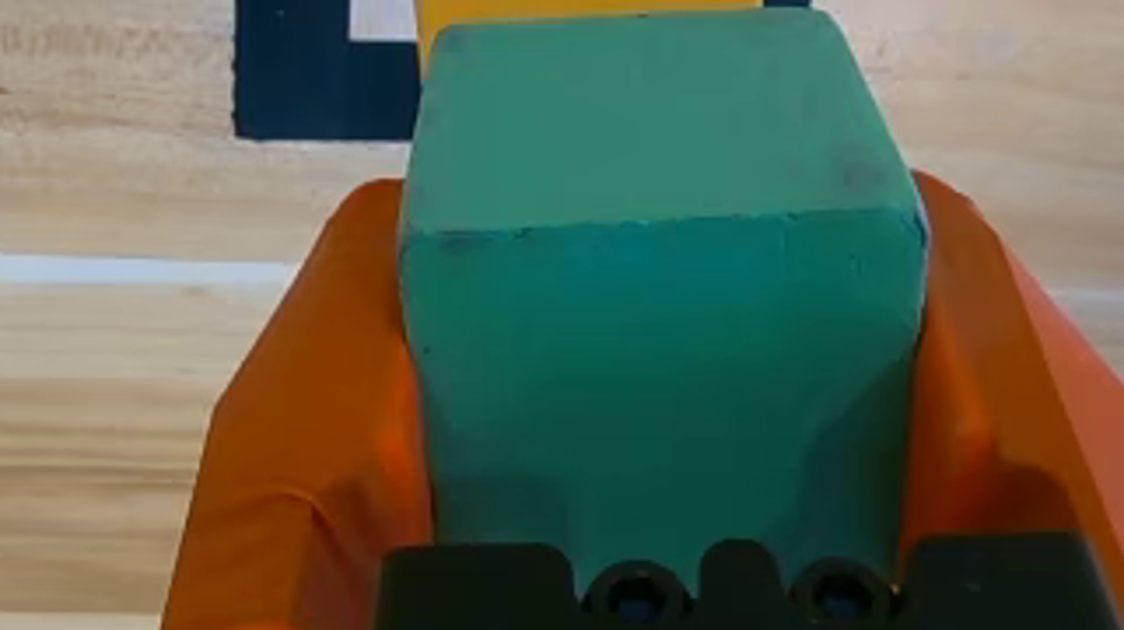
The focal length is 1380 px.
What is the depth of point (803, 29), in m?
0.124
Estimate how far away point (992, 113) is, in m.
0.260
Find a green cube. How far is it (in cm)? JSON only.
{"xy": [660, 222], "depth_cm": 10.4}
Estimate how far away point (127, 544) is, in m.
0.293
